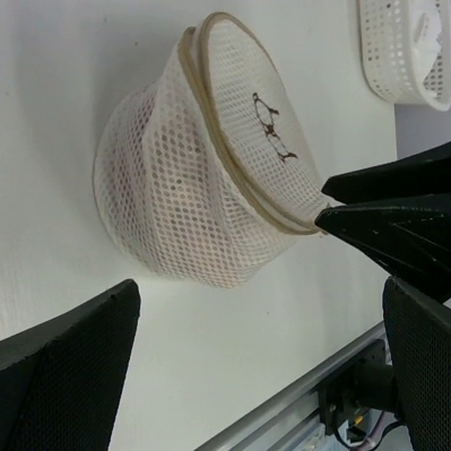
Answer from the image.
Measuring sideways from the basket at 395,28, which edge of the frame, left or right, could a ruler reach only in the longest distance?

Left

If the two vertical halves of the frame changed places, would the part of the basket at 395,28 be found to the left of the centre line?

Yes

